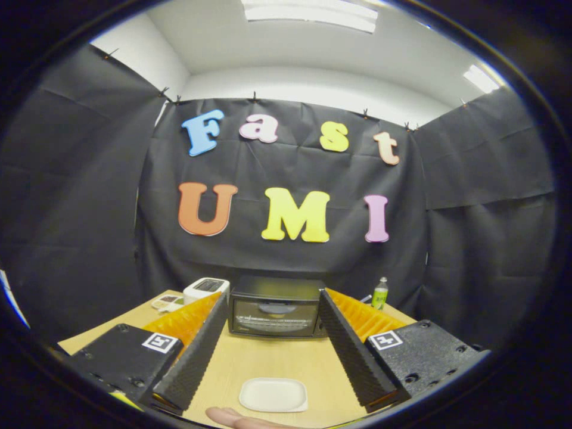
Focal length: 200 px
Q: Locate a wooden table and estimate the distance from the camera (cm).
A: (269, 360), 37.1 cm
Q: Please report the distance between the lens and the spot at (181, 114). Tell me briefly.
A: About 102.7 cm from the camera.
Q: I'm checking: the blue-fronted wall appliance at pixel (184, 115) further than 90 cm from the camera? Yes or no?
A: I'd need a view that shows the blue-fronted wall appliance, and this one doesn't.
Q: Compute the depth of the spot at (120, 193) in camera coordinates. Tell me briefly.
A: Roughly 72.2 cm from the viewpoint.
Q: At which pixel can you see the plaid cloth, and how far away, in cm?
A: I don't see the plaid cloth anywhere in the frame.
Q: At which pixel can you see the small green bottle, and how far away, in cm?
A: (379, 292), 65.6 cm
